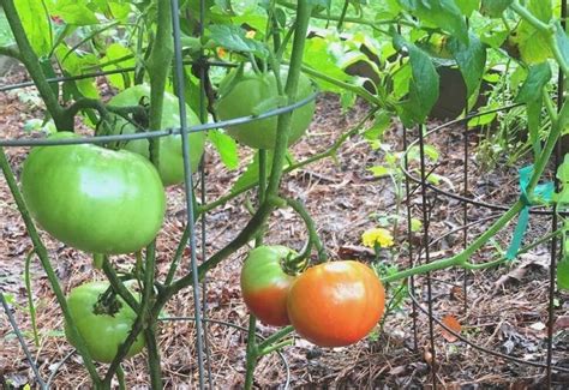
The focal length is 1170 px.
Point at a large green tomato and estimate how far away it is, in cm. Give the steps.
Location: (94, 196)
Edges: (22, 172), (162, 220)
Size in pixels = sqrt((162 - 22)^2 + (220 - 172)^2) = 148 px
Actual size: about 11.0 cm
Distance from the camera = focal length * actual size / size in pixels = 1170 * 11.0 / 148 = 87.0 cm
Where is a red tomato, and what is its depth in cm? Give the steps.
Location: (336, 303)
Edges: (288, 317), (383, 289)
Size in pixels = sqrt((383 - 288)^2 + (317 - 289)^2) = 99 px
Actual size: about 8.1 cm
Distance from the camera = focal length * actual size / size in pixels = 1170 * 8.1 / 99 = 95.7 cm
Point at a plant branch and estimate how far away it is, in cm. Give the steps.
Location: (295, 165)
Edges: (197, 213), (377, 109)
Size in pixels = sqrt((377 - 197)^2 + (213 - 109)^2) = 208 px
Actual size: about 20.9 cm
Distance from the camera = focal length * actual size / size in pixels = 1170 * 20.9 / 208 = 117.6 cm
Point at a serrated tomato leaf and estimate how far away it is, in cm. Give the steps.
Location: (469, 61)
Edges: (471, 35), (475, 90)
Size in pixels = sqrt((475 - 471)^2 + (90 - 35)^2) = 55 px
Actual size: about 4.8 cm
Distance from the camera = focal length * actual size / size in pixels = 1170 * 4.8 / 55 = 102.1 cm
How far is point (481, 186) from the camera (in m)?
2.21
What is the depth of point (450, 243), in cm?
204.8
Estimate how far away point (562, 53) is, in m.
1.02
